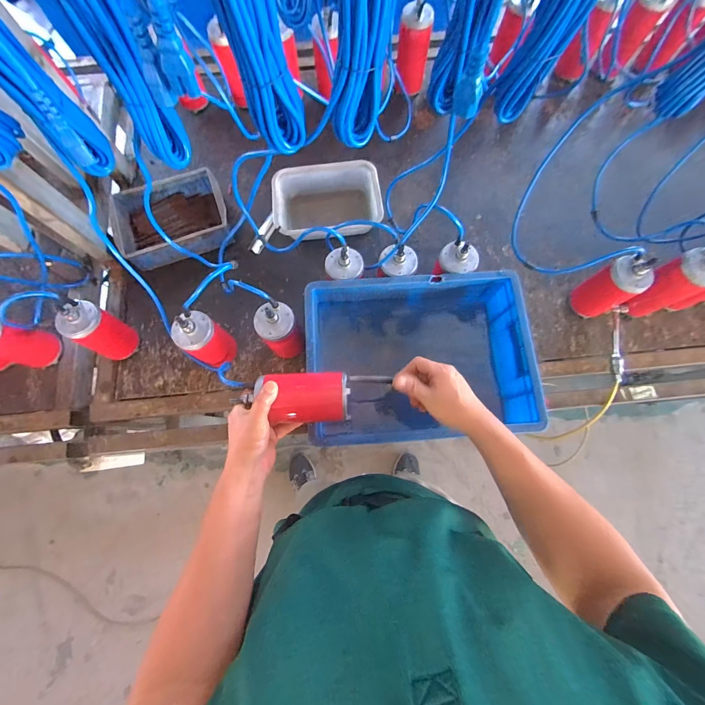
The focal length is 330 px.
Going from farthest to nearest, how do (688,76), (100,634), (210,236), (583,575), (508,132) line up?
1. (100,634)
2. (508,132)
3. (210,236)
4. (688,76)
5. (583,575)

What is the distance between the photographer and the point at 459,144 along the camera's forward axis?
0.85 metres

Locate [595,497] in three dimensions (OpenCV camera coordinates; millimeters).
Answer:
(1001, 597, 1343)

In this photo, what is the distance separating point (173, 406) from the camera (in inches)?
27.14

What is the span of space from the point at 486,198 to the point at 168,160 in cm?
70.4

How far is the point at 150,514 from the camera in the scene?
1.33 meters

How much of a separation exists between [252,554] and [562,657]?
34.3 cm

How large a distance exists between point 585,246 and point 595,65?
0.48m

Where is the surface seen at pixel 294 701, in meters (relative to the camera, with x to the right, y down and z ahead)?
(-0.036, 0.213, 0.199)

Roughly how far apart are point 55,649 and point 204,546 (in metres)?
1.45

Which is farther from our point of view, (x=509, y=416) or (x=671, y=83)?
(x=509, y=416)

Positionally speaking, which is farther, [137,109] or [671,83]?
[671,83]

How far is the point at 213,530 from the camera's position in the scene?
0.41 m

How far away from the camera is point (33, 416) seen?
0.68 metres

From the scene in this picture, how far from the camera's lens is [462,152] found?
84.8 centimetres

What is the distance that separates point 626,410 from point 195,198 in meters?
1.81

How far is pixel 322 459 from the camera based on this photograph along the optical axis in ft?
4.47

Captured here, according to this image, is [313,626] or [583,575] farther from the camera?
[583,575]

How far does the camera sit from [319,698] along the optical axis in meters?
0.20

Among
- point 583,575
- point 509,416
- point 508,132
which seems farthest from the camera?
point 508,132

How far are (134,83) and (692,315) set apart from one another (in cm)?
108.5

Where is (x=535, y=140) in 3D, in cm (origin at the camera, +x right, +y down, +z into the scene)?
(48.8, -56.5, 86.6)

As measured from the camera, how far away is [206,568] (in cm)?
37.8
